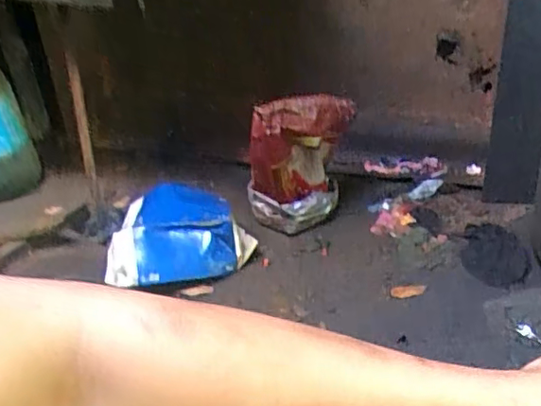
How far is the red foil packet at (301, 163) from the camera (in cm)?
128.0
